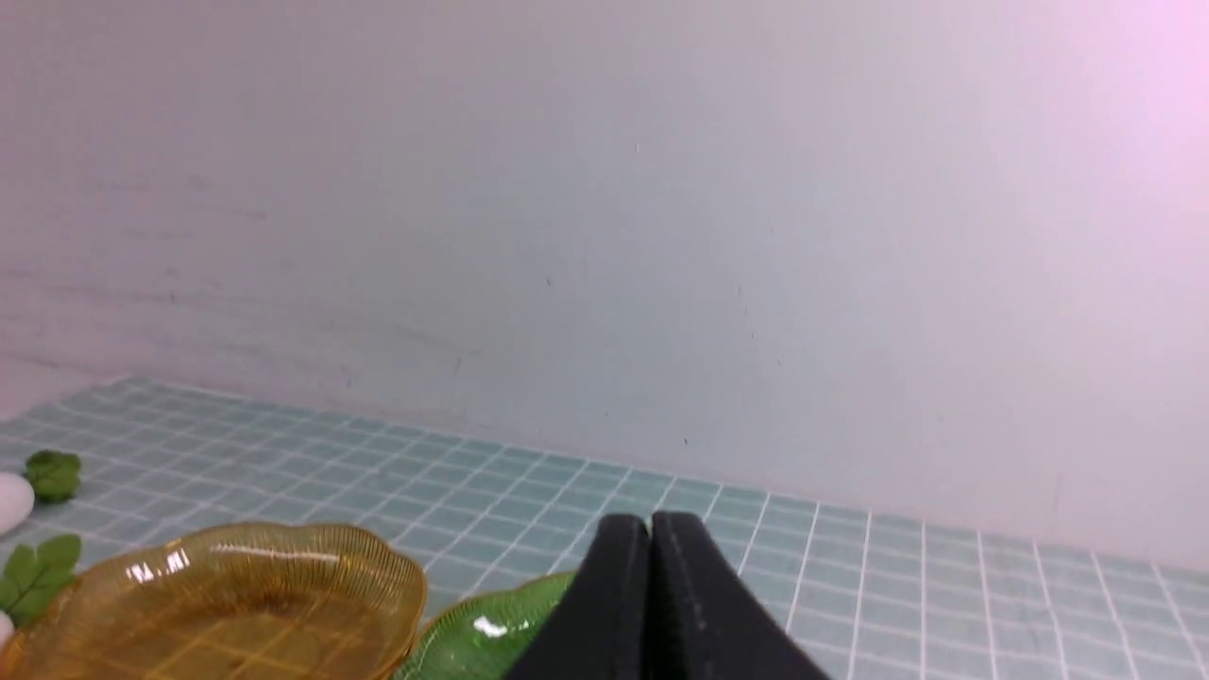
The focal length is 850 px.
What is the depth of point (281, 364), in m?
1.054
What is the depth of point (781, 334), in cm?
83.8
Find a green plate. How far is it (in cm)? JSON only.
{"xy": [476, 638], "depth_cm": 57.1}
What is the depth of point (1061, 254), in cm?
73.3
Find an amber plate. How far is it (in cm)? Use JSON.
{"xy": [258, 601], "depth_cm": 63.8}
